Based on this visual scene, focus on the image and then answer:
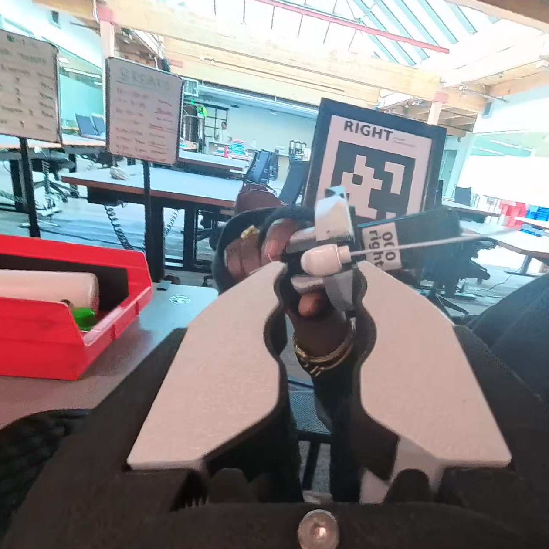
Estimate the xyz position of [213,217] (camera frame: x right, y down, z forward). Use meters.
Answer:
(-0.537, -0.517, 3.478)

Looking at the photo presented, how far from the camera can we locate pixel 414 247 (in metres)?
0.278

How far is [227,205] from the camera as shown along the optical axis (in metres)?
1.814

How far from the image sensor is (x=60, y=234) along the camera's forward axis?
349.0 centimetres

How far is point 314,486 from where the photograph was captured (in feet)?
1.074

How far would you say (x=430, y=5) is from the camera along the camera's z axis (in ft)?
15.625

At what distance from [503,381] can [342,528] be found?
1.89 inches

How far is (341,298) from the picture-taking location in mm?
177

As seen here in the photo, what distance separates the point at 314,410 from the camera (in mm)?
407

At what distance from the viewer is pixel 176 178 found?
2.323 metres

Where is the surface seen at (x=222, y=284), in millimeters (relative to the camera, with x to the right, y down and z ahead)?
(-34, 9, 259)

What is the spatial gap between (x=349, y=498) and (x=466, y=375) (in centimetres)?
28.6

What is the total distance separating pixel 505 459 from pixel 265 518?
4.3cm

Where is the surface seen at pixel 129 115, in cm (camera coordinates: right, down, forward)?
(-51.6, -57.9, 142.3)

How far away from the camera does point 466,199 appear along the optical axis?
13.826ft
